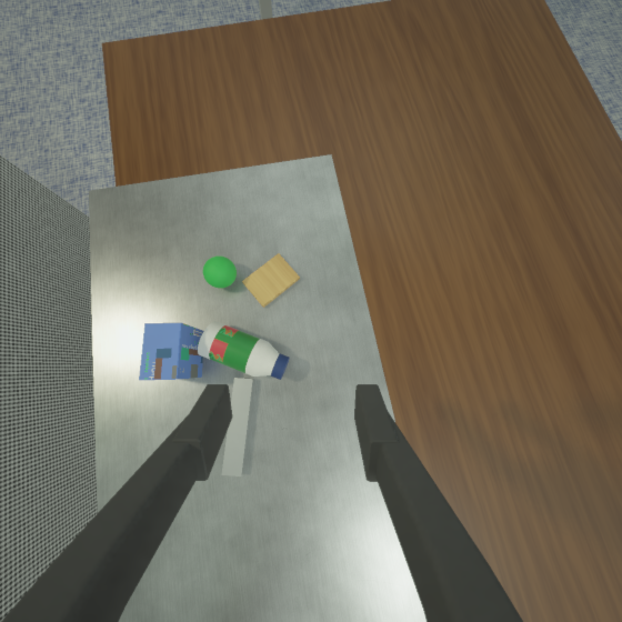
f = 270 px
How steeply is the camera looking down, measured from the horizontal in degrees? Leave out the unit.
78
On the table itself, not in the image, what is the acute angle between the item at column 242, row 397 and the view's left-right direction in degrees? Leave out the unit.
86
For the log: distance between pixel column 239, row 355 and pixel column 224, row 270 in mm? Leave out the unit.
111
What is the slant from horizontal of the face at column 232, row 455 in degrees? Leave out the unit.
0
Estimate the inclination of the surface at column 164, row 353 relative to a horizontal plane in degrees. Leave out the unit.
0
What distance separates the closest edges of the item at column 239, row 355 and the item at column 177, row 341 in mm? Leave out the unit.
5
